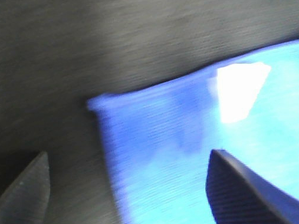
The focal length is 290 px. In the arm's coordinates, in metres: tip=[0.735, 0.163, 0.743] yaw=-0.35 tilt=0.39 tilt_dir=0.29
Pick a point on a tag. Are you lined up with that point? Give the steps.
Tag: at (240, 90)
Spot straight below the gripper: (119, 162)
Error right in the picture ≈ 0.064 m
Error up in the picture ≈ 0.031 m
Picture right, in the arm's axes = (cos(yaw), sin(yaw)) = (cos(-0.35), sin(-0.35)) = (0.939, -0.343)
Picture up, in the arm's axes = (-sin(yaw), cos(yaw)) = (0.343, 0.939)
Move = error right * picture right + error up * picture up = 0.064 * (0.939, -0.343) + 0.031 * (0.343, 0.939) = (0.071, 0.007) m
New position = tip + move = (0.735, 0.163) + (0.071, 0.007) = (0.806, 0.170) m
Length of the move = sqrt(0.071^2 + 0.007^2) = 0.071 m
Lined up (within 0.02 m)? 0.071 >= 0.02, so no
